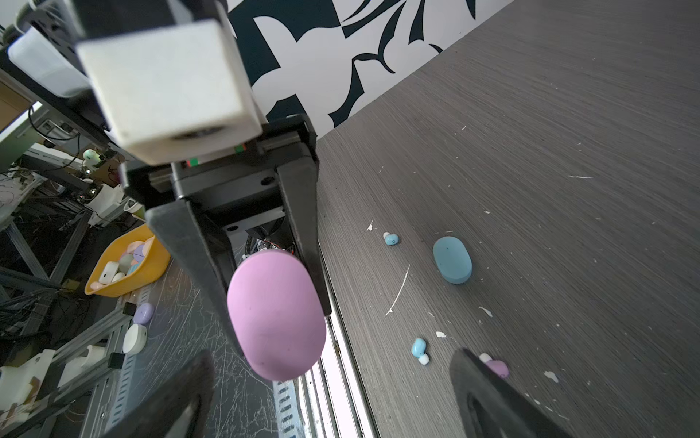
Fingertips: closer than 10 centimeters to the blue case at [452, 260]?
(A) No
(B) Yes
(A) No
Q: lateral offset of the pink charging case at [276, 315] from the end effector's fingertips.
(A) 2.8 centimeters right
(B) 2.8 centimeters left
(B) 2.8 centimeters left
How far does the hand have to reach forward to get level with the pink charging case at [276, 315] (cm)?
1.8 centimeters
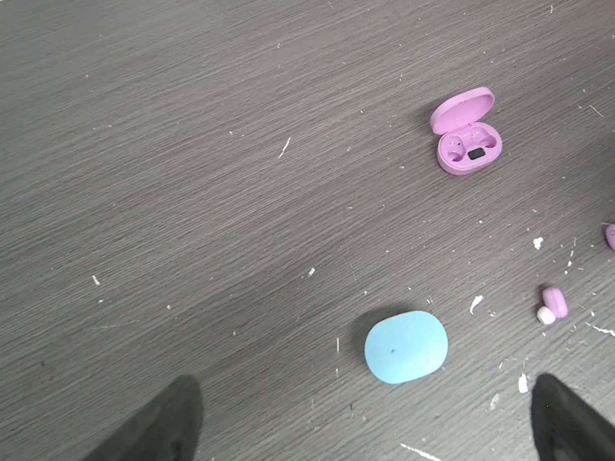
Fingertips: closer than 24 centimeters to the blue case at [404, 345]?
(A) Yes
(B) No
(A) Yes
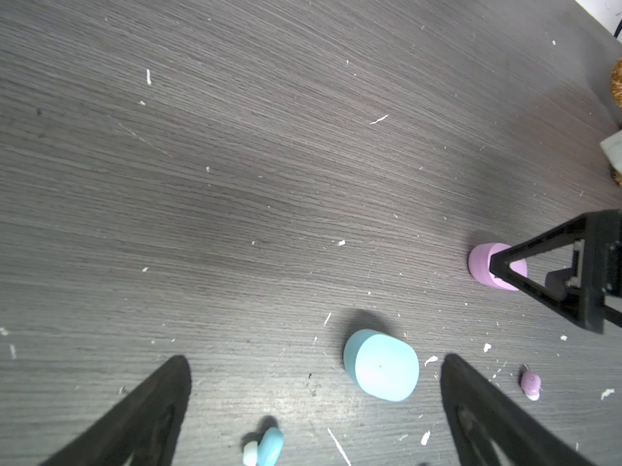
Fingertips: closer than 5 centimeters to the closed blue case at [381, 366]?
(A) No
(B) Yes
(A) No
